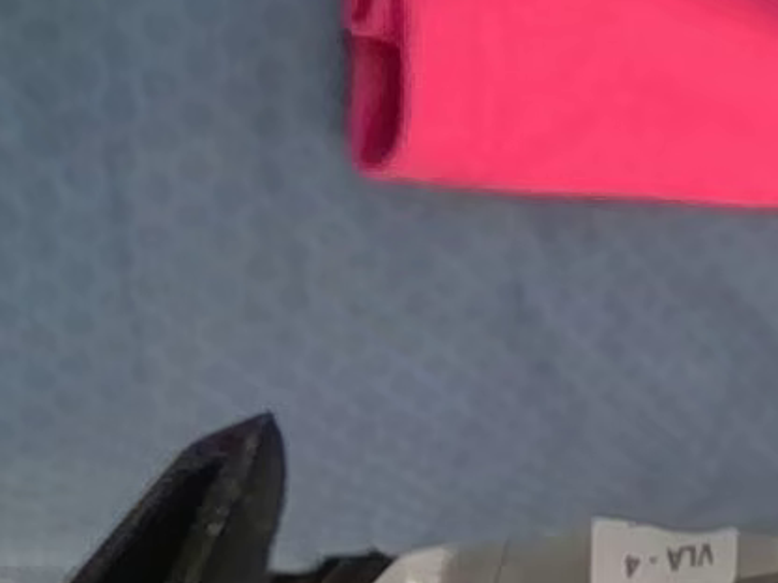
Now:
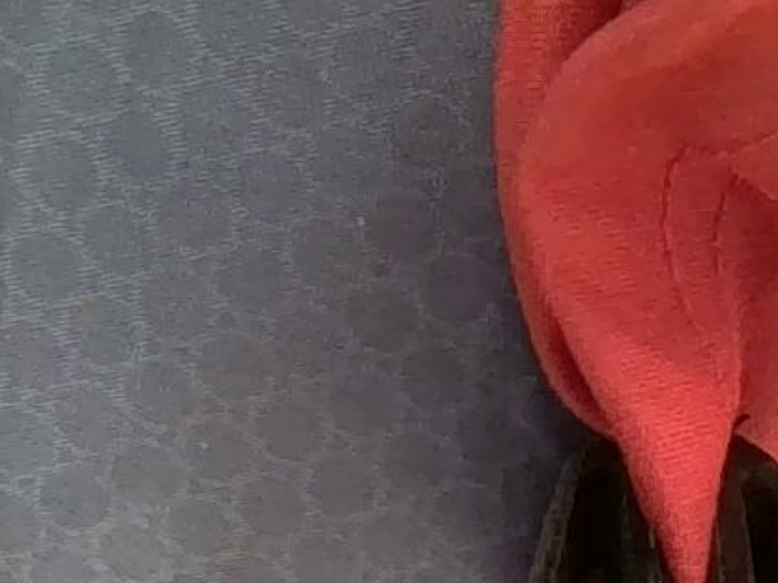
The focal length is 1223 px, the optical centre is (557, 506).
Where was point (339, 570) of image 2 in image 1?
[325, 61]
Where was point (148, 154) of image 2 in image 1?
out of view
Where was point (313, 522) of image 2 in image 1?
[306, 29]
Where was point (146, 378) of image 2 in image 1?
out of view
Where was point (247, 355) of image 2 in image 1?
out of view
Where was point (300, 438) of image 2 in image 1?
out of view
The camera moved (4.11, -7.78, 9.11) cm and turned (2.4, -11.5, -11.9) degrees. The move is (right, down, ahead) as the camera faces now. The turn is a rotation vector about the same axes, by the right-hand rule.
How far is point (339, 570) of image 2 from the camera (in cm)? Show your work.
In image 1: (325, 61)
Lens distortion: small
With the camera's turn undone = (325, 61) rotated by (-2.4, 11.5, 11.9) degrees = (662, 110)
Shift in y = 110 - 570 = -460 px
Pixels from centre = 110 - 506 = -396 px
Depth = (focal length · move down - pixels from centre · move ahead) / shift = (1223 · (-7.78) - (-396) · 9.11) / (-460) = (-9514.94 - (-3607.56)) / (-460) = -5907.38 / (-460) = 12.8 cm
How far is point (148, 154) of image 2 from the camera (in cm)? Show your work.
In image 1: out of view, so can't triangulate
Depth by eye ≈ 11.3 cm
